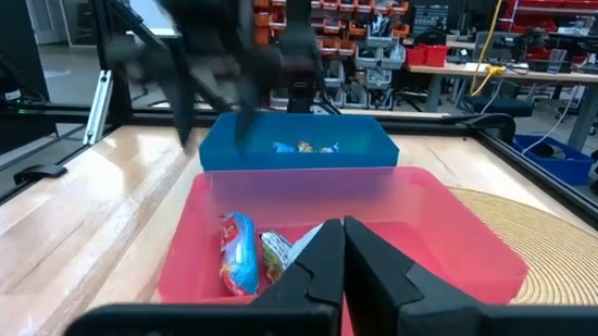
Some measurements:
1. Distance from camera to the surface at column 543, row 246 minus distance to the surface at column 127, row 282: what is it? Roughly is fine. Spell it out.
Sixty-two millimetres
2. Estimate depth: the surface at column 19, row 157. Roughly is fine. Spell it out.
Two thousand three hundred twenty-one millimetres
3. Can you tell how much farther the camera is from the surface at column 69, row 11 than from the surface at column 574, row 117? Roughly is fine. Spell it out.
Nine hundred ninety-seven millimetres
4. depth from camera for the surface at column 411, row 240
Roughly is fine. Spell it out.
Three hundred seventy millimetres
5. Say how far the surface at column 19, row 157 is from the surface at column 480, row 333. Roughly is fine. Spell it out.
Two thousand nine hundred forty-two millimetres
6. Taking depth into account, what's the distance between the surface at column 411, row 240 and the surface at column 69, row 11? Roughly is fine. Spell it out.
Five thousand ninety-seven millimetres
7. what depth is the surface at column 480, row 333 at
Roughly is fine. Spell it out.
Thirty-four millimetres
